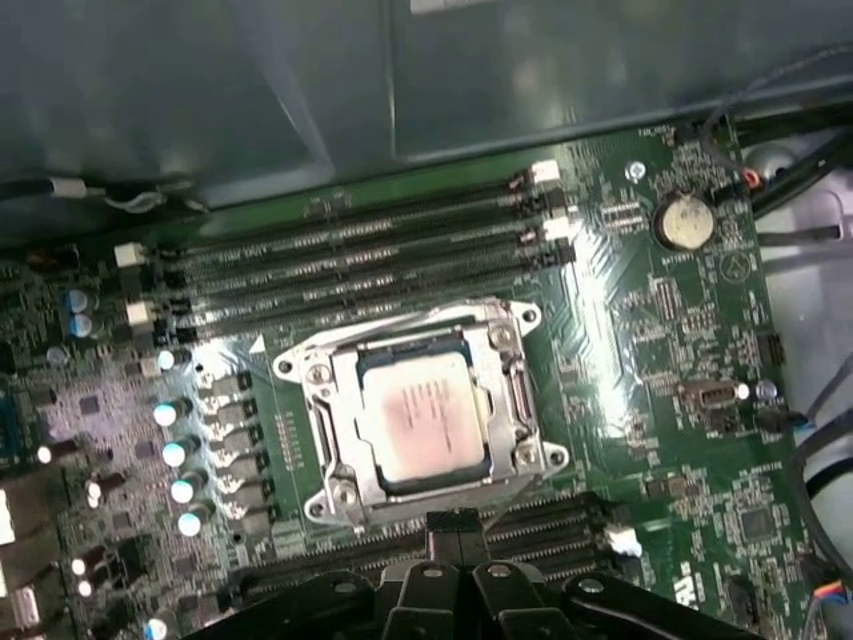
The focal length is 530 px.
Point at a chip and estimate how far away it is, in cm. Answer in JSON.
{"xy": [421, 426], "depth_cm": 19.4}
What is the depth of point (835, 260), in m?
0.224
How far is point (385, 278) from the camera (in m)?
0.199
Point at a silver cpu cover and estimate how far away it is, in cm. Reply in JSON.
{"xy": [419, 399], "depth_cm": 19.4}
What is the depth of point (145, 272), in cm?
18.2
